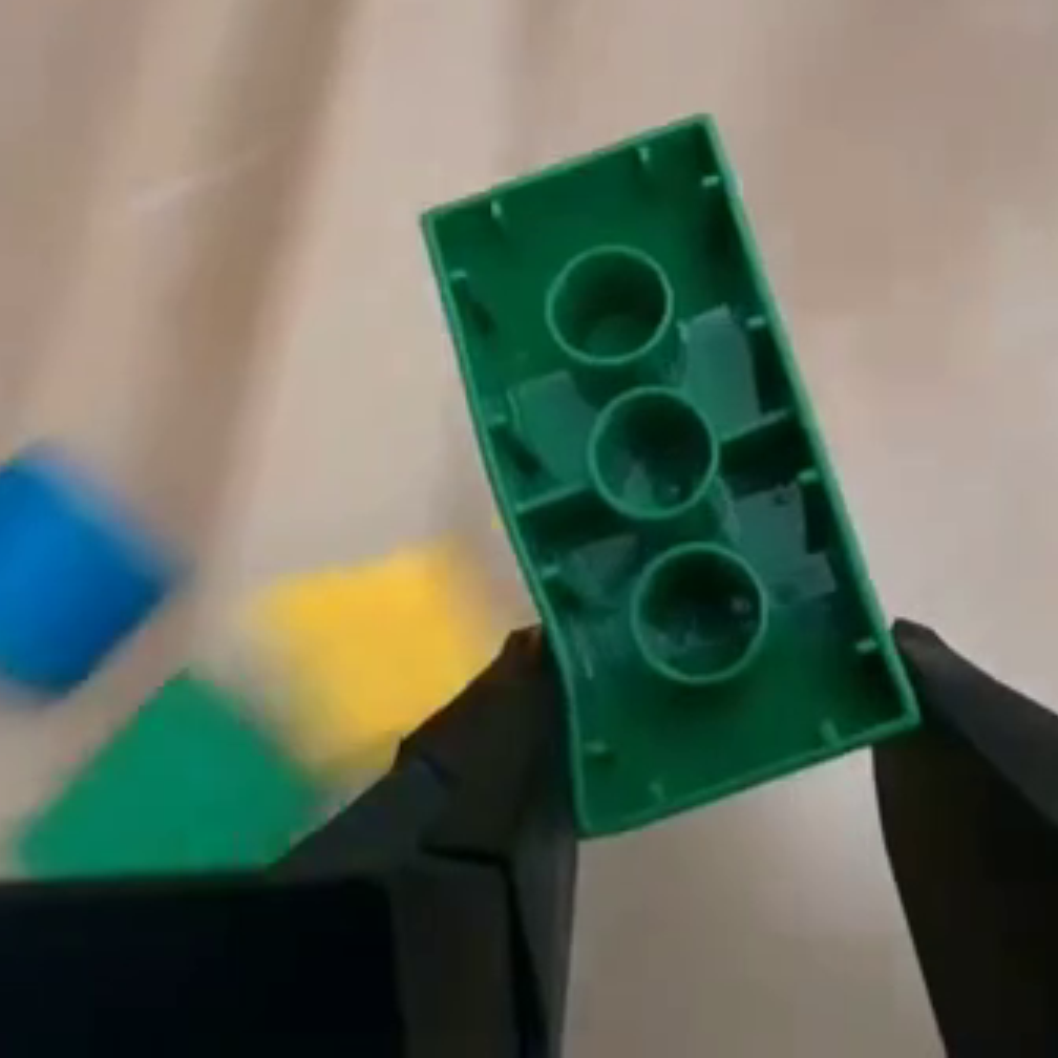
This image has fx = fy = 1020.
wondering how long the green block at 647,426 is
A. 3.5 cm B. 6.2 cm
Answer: B
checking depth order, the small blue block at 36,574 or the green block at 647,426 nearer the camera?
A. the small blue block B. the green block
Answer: B
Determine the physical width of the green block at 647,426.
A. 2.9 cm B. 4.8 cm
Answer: A
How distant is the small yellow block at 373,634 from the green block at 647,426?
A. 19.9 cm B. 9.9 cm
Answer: B
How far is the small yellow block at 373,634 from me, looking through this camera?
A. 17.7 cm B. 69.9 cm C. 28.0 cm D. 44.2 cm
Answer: A
